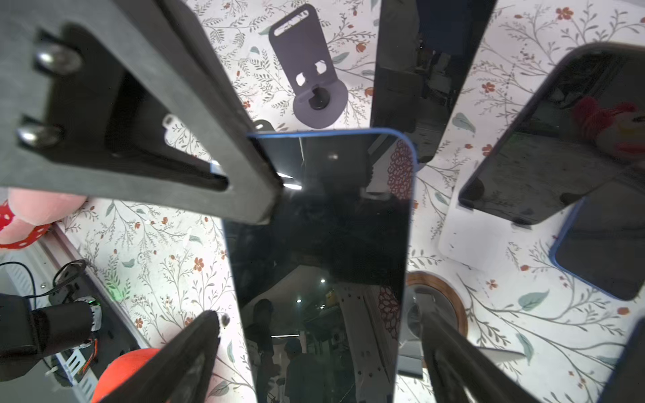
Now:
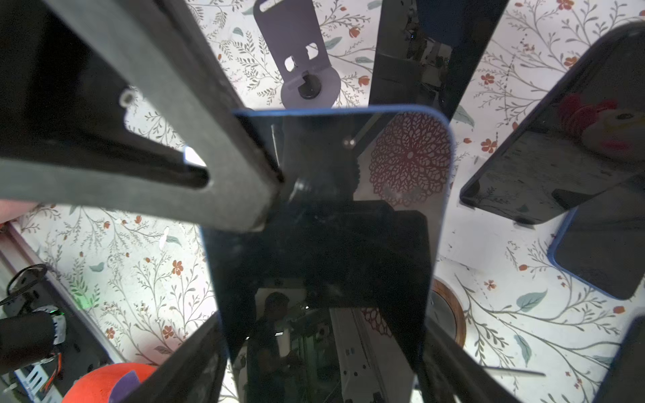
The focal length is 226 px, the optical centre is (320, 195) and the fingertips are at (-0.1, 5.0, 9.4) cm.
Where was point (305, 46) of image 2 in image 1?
[314, 63]
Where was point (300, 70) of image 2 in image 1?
[310, 84]
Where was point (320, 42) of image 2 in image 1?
[328, 59]
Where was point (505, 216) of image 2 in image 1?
[504, 217]
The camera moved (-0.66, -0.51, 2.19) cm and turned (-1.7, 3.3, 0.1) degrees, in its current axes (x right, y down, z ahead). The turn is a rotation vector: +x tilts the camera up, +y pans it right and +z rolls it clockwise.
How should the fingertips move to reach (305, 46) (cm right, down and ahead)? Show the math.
In image 1: (314, 63)
Lens distortion: small
Corrected for the turn = (314, 63) rotated by (1.7, -3.3, -0.1) degrees = (300, 53)
Disparity in y = 53 - 46 = 7 px, too small to triangulate
Depth ≈ 24.9 cm
Right of the camera ≈ -1.7 cm
Down from the camera ≈ -15.3 cm
Offset = (right, down, depth) - fingertips = (-1.7, -15.3, 24.9) - (-0.1, 5.0, 9.4) = (-1.6, -20.3, 15.5) cm
Would the fingertips close on that exact spot? no
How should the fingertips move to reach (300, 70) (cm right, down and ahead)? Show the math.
In image 1: (310, 84)
Lens distortion: small
Corrected for the turn = (310, 84) rotated by (1.7, -3.3, -0.1) degrees = (296, 75)
Disparity in y = 75 - 70 = 5 px, too small to triangulate
Depth ≈ 26.3 cm
Right of the camera ≈ -2.3 cm
Down from the camera ≈ -13.6 cm
Offset = (right, down, depth) - fingertips = (-2.3, -13.6, 26.3) - (-0.1, 5.0, 9.4) = (-2.2, -18.6, 16.9) cm
Would the fingertips close on that exact spot? no
